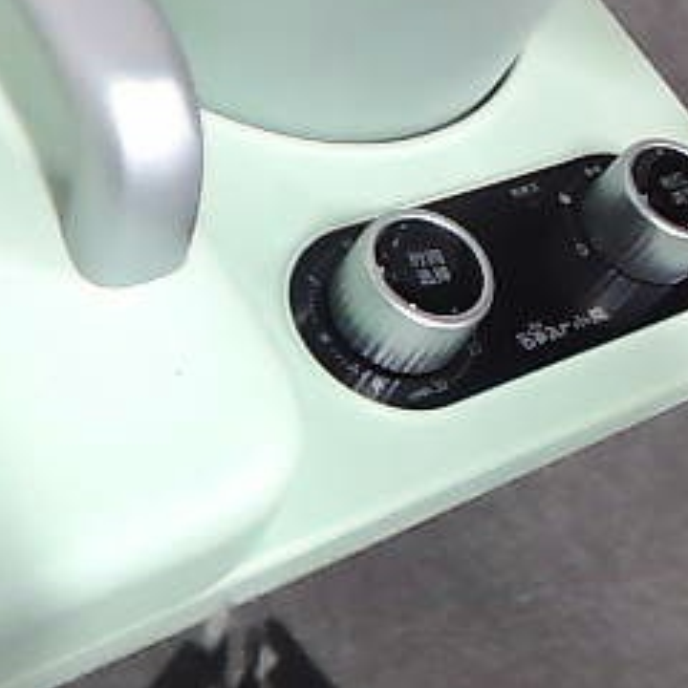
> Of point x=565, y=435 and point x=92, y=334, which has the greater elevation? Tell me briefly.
It's point x=92, y=334.
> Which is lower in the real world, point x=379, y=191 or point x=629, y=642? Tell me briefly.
Point x=629, y=642 is lower.
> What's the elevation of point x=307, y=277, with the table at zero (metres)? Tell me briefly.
Its height is 0.061 m.
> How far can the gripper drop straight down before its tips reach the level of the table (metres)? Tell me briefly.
The drop is 0.171 m.
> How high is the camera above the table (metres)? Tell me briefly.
It's 0.285 m up.
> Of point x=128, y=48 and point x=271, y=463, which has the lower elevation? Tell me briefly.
Point x=271, y=463 is lower.
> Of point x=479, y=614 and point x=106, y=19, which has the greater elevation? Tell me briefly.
Point x=106, y=19 is higher.
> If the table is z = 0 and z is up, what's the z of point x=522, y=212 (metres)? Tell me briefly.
Its height is 0.057 m.
